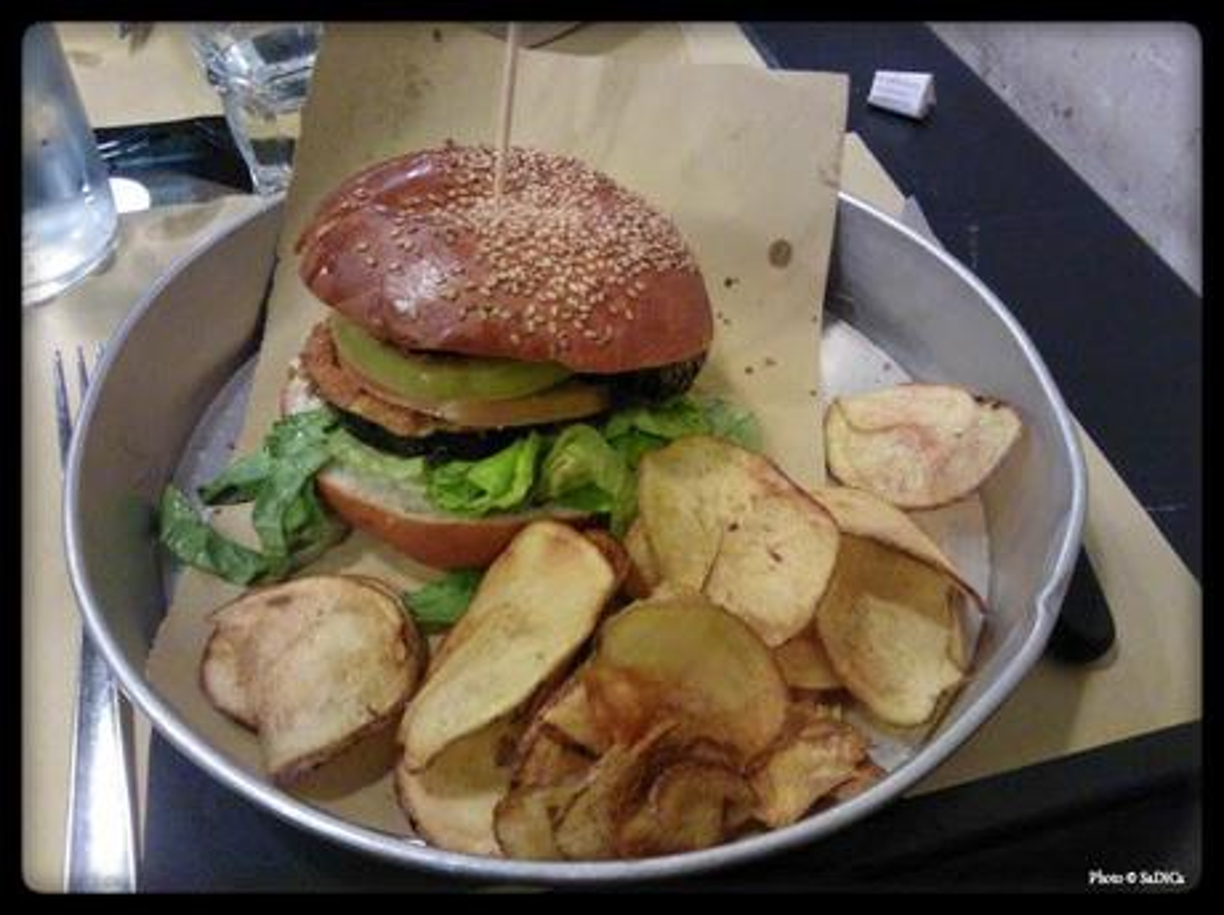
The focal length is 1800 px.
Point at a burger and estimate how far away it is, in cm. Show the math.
Position in the image: (469, 368)
Opposite edges: (171, 549), (677, 235)
Apparent size = √((677 - 171)² + (549 - 235)²) = 596 px
Physical size ≈ 16.1 cm
Depth = focal length · physical size / apparent size = 1800 · 16.1 / 596 = 48.6 cm
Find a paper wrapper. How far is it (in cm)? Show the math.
Position in the image: (645, 144)
Opposite edges: (150, 671), (804, 73)
Apparent size = √((804 - 150)² + (671 - 73)²) = 886 px
Physical size ≈ 27.4 cm
Depth = focal length · physical size / apparent size = 1800 · 27.4 / 886 = 55.7 cm
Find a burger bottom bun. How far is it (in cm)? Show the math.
Position in the image: (416, 509)
Opposite edges: (280, 405), (586, 525)
Apparent size = √((586 - 280)² + (525 - 405)²) = 329 px
Physical size ≈ 8.9 cm
Depth = focal length · physical size / apparent size = 1800 · 8.9 / 329 = 48.7 cm
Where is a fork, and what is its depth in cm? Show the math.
Position in the image: (97, 738)
Opposite edges: (81, 349), (107, 887)
Apparent size = √((107 - 81)² + (887 - 349)²) = 539 px
Physical size ≈ 13.3 cm
Depth = focal length · physical size / apparent size = 1800 · 13.3 / 539 = 44.4 cm
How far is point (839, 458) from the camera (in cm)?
51.9
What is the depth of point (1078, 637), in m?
0.473
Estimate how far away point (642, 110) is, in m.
0.562
